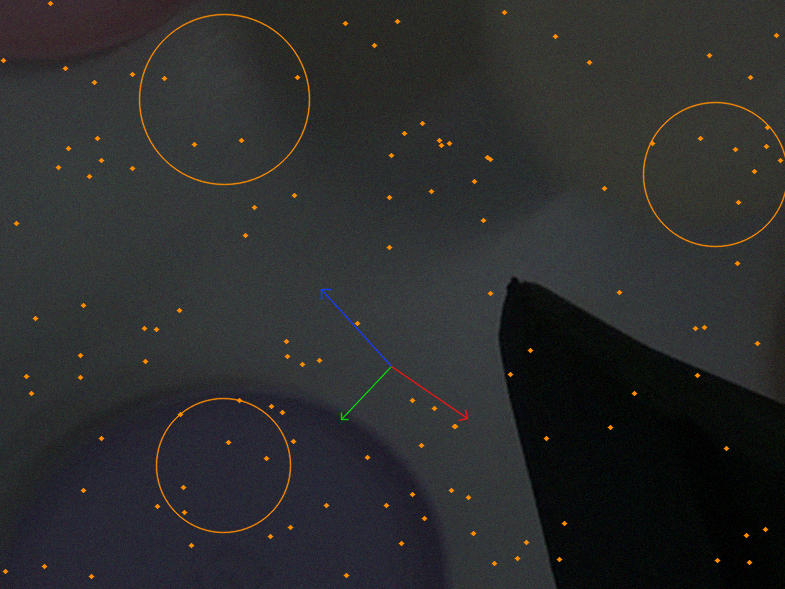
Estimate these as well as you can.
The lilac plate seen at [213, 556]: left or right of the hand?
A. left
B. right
A. left
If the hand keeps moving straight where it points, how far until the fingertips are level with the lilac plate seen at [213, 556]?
4 centimetres
